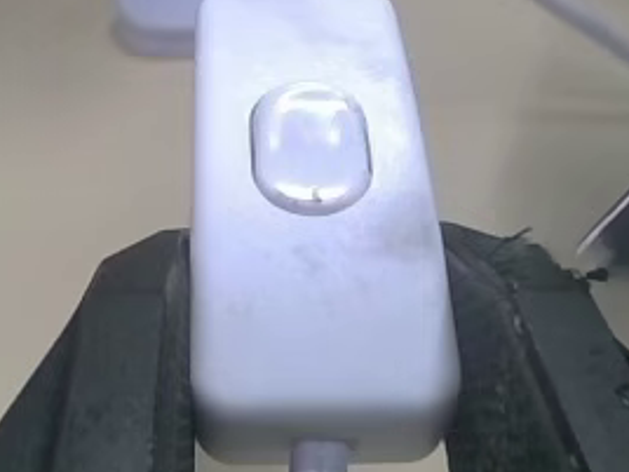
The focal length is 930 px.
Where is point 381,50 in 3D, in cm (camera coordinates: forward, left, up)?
(9.9, -0.7, 2.0)

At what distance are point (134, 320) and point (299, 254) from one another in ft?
0.053

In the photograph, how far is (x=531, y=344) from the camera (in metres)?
0.072

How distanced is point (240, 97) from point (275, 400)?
0.104 ft

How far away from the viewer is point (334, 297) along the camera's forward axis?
0.268ft

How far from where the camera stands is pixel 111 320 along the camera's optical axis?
0.250ft

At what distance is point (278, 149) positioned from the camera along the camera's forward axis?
88mm

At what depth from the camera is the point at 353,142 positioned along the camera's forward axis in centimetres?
8.9

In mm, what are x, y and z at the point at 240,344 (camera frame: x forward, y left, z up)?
(80, 6, -9)

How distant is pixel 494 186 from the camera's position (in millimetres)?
239

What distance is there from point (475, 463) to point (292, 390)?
0.016 m

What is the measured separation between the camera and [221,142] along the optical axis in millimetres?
90

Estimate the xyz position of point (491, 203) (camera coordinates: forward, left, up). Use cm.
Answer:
(23.3, -4.3, 0.9)

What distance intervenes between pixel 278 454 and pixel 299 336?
1.2cm

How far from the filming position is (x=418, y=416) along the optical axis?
3.18 inches

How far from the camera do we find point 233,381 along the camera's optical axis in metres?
0.079
